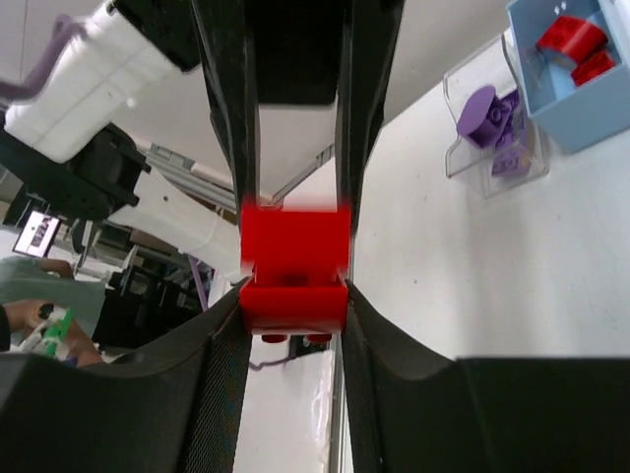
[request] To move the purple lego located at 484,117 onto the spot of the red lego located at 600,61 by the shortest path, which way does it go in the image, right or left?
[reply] right
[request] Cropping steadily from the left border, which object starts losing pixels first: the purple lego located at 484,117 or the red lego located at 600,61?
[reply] the purple lego
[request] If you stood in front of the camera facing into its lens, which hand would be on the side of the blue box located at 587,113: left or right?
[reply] left
